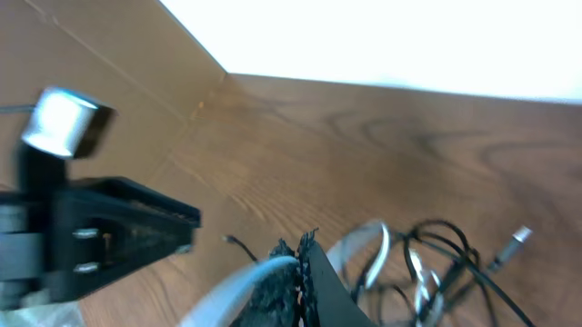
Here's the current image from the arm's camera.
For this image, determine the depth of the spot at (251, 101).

828 mm.

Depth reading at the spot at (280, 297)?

66 mm.

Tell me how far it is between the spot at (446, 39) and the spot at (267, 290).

471 mm.

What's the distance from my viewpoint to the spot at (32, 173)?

195 mm.

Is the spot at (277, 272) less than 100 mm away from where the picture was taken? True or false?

True.

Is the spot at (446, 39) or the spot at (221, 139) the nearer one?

The spot at (446, 39).

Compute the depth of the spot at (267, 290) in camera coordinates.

69 mm.

